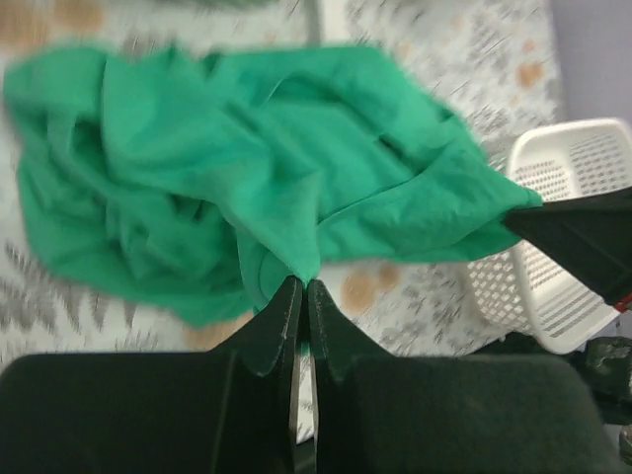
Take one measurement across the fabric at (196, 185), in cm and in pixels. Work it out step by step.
Actual span ≈ 33.3 cm
Endpoints: (18, 185), (519, 186)
Span in the image = sqrt((519 - 18)^2 + (186 - 185)^2) = 501 px
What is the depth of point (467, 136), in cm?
34.8
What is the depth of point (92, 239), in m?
0.243
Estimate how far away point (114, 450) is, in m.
0.029
